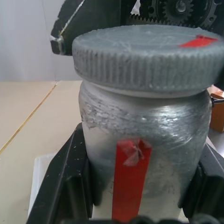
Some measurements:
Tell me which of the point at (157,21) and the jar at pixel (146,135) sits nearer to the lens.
the jar at pixel (146,135)
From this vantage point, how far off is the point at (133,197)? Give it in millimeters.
61 millimeters
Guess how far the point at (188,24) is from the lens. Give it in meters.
0.091 meters
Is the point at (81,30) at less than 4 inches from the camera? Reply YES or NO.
YES
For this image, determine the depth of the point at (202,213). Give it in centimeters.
6.3 centimeters
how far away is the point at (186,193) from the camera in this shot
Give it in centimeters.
6.6 centimeters
